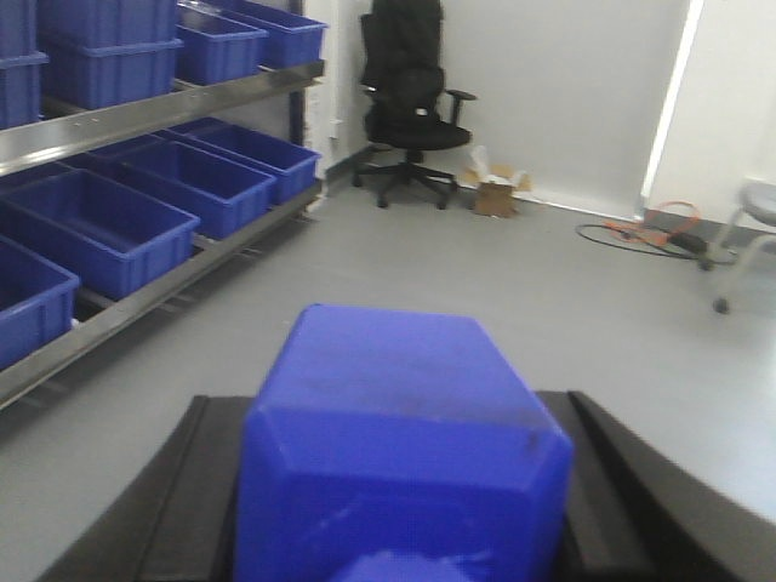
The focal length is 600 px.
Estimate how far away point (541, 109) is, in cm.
322.8
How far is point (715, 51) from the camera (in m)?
2.826
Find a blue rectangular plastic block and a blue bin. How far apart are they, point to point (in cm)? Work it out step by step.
Blue rectangular plastic block: at (36, 287), depth ≈ 153.3 cm
Blue bin: at (394, 435), depth ≈ 7.6 cm
Offset across the image ≈ 89.3 cm
Depth offset = 153.3 - 7.6 = 145.7 cm
Distance = √(offset across the image² + depth offset²) = √(89.3² + 145.7²) = 170.9 cm
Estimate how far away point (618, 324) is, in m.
2.262
